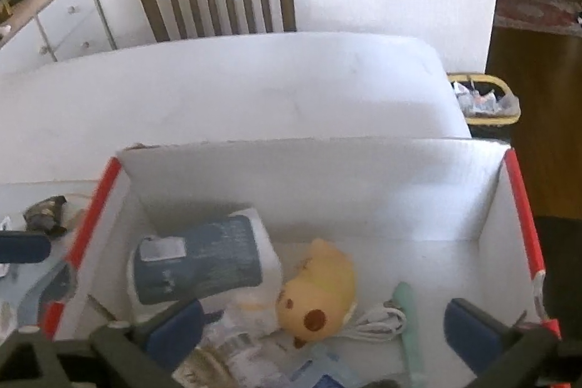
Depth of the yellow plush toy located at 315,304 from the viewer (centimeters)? 24.8
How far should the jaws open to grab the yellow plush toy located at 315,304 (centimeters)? 4.5
